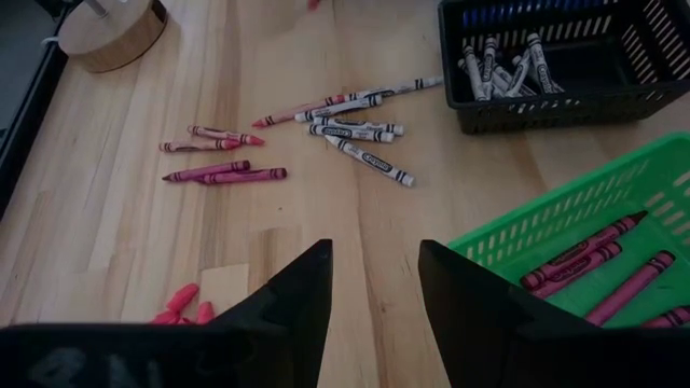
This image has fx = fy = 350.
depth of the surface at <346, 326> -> It's roughly 23.7 centimetres from the lens.
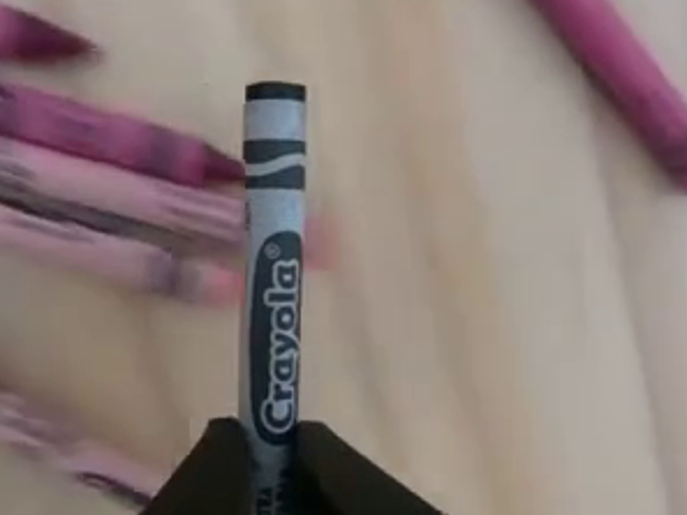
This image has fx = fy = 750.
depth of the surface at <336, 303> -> It's roughly 14.3 centimetres from the lens.
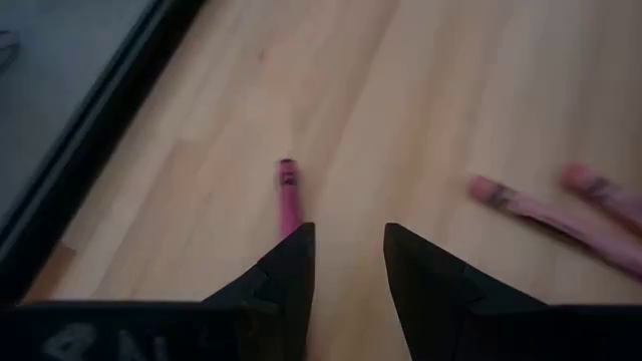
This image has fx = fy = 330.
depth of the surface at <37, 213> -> It's roughly 16.7 centimetres from the lens.
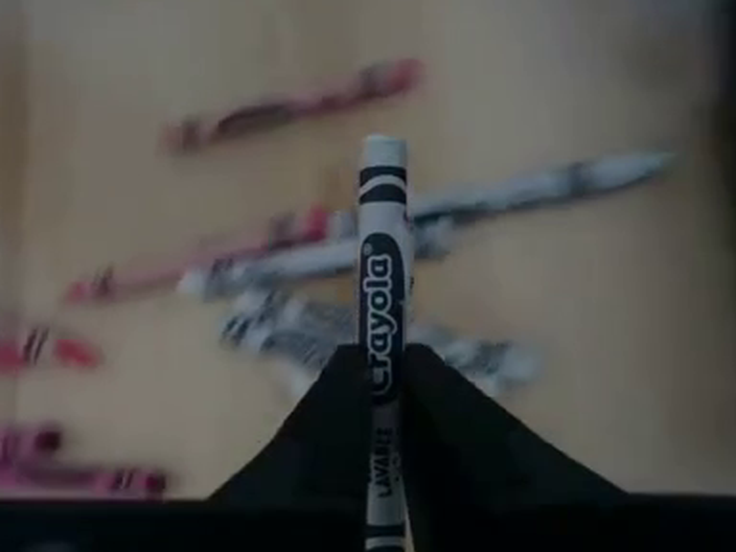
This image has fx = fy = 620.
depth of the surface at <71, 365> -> It's roughly 19.3 centimetres from the lens.
